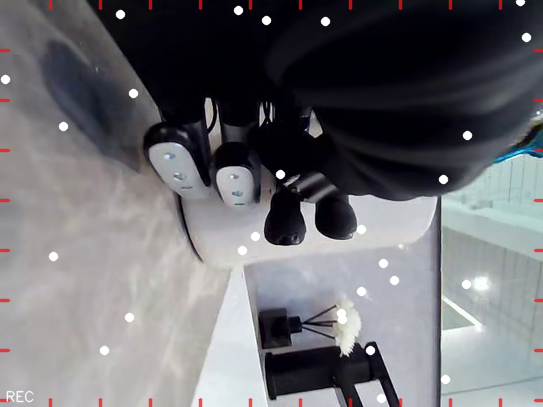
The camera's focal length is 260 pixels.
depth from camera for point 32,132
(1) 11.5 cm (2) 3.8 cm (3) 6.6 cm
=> 3
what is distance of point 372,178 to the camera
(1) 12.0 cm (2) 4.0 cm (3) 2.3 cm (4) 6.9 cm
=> 4
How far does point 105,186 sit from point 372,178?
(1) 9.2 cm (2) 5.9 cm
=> 1
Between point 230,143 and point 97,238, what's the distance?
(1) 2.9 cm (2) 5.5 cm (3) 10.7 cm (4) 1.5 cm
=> 2
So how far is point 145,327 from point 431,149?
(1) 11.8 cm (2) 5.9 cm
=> 1
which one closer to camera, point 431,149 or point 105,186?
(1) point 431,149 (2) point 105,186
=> 1
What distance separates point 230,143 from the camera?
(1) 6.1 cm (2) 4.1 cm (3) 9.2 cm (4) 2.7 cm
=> 3
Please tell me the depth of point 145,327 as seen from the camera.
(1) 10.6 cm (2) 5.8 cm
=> 1
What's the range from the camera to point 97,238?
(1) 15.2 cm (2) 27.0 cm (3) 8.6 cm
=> 3
